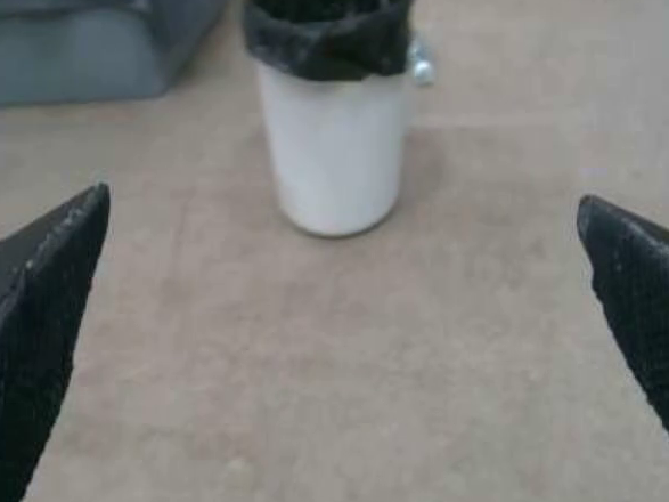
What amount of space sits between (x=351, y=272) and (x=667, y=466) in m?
0.388

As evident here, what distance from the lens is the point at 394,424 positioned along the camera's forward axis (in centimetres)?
62.1

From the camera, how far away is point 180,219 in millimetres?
904

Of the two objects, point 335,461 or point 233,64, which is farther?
point 233,64

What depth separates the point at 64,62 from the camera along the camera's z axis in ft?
3.930

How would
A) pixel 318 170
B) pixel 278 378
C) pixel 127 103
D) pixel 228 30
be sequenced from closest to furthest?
pixel 278 378
pixel 318 170
pixel 127 103
pixel 228 30

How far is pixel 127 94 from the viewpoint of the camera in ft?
4.015

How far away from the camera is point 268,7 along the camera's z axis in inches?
32.28

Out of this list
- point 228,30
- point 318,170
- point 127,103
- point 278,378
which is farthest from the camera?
point 228,30

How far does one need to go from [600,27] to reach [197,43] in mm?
945

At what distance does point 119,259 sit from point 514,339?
57.1 centimetres

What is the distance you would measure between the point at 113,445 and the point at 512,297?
19.85 inches

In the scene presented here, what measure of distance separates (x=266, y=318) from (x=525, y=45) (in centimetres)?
81.4

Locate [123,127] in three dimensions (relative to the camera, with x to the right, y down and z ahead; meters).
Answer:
(-0.448, -0.196, 1.144)

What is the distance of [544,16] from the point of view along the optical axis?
133.9 centimetres

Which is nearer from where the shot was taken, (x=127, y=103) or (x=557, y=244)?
(x=557, y=244)

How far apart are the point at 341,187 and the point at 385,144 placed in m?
0.078

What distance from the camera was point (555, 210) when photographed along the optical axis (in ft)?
2.788

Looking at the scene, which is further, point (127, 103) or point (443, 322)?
point (127, 103)

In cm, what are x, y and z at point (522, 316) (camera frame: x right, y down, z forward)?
(22.8, 6.0, 71.8)

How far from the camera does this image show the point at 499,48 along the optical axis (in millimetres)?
1235

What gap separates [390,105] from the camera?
78.0 centimetres

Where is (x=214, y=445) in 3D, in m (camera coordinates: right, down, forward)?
(-0.133, 0.161, 0.613)
